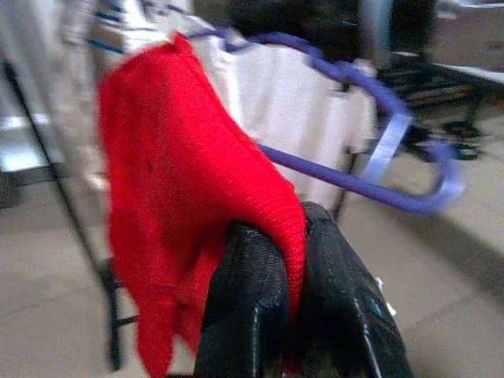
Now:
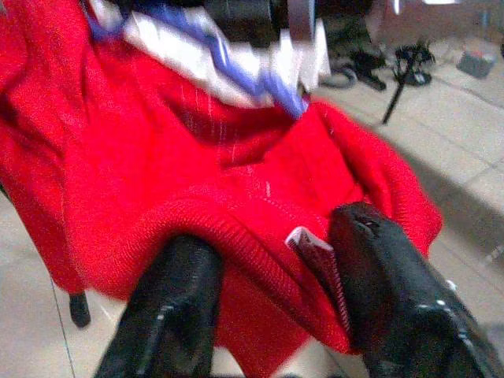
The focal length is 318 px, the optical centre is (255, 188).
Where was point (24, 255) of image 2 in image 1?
[75, 288]
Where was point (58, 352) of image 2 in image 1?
out of view
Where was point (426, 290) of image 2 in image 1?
on the gripper
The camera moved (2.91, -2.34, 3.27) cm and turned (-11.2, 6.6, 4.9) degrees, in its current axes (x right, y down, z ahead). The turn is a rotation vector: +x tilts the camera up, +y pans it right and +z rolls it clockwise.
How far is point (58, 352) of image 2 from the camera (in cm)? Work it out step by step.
In image 1: out of view, so can't triangulate
Depth by eye ≈ 75.1 cm
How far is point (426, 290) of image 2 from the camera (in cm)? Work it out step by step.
In image 1: it moves with the camera, so can't triangulate
Depth by eye ≈ 5.9 cm
